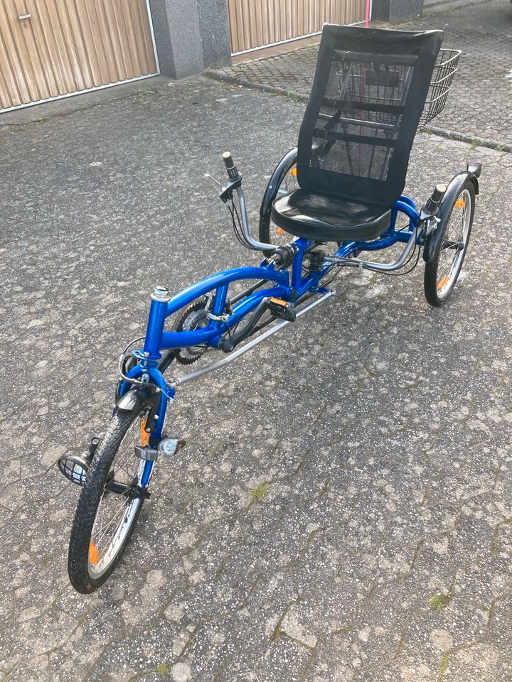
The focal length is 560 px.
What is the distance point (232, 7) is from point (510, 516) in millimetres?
8523

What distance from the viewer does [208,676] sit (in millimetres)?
2037

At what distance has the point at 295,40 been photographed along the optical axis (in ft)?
31.5

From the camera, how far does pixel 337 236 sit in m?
2.95

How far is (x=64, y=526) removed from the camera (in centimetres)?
256

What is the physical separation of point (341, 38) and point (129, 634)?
10.3 feet

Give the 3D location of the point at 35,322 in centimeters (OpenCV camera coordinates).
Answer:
(-151, -13, 384)

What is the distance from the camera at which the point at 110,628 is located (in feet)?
7.17

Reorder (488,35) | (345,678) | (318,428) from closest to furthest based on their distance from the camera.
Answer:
(345,678)
(318,428)
(488,35)

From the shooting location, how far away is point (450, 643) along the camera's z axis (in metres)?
2.07

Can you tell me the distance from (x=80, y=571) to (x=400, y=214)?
12.4 ft

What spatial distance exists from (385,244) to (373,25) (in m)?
8.46

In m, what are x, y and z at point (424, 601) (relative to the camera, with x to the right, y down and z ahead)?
(0.66, 1.02, 2.20)

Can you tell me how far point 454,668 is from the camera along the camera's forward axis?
1998 millimetres

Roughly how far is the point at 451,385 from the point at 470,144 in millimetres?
3722

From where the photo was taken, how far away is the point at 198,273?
165 inches

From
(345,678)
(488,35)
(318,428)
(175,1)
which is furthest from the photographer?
(488,35)

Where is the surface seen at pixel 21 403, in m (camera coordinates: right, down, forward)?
(-1.34, 0.36, 3.22)

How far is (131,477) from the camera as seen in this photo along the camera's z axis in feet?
8.39

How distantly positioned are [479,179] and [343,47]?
253 cm

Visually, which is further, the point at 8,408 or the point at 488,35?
the point at 488,35

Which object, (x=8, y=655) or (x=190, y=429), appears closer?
(x=8, y=655)
